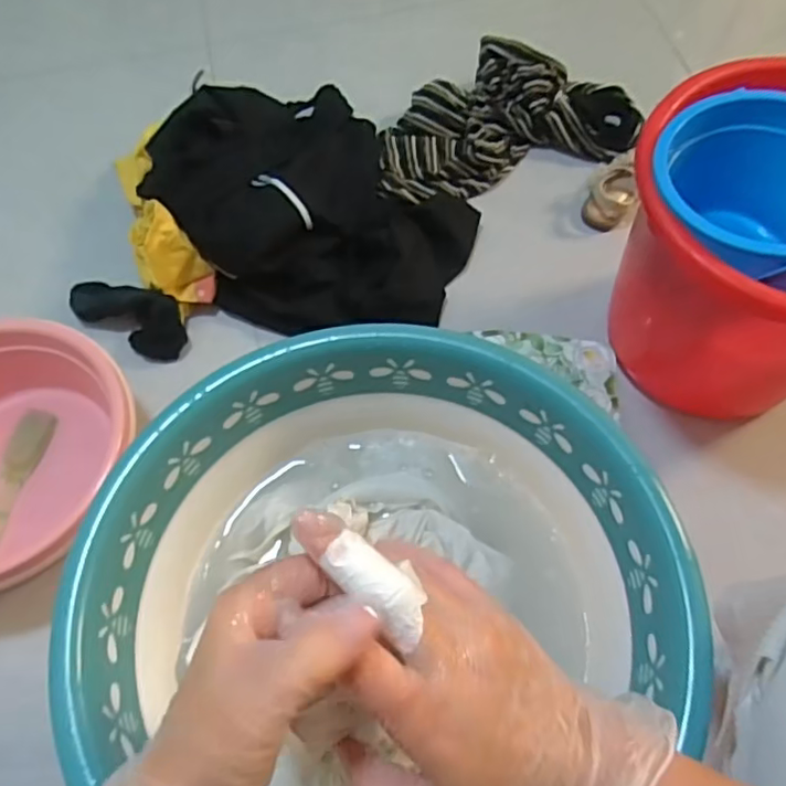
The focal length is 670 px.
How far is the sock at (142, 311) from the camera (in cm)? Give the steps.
Edges: (74, 285), (184, 348)
Actual size ≈ 17.4 cm
Size in pixels = √((184 - 74)² + (348 - 285)²) = 127 px
Distance from the camera = focal length × actual size / size in pixels = 670 × 17.4 / 127 = 91.8 cm
